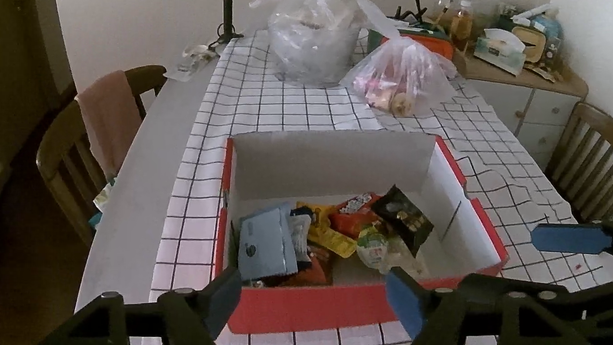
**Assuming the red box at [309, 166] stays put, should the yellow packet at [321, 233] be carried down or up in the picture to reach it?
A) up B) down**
A) up

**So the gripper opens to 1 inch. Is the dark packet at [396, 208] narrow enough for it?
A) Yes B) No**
B) No

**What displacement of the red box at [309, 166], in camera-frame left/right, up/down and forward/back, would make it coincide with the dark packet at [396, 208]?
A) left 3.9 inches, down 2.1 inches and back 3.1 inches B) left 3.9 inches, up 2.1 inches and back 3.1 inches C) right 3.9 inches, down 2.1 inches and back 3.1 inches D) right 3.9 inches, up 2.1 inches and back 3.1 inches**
C) right 3.9 inches, down 2.1 inches and back 3.1 inches

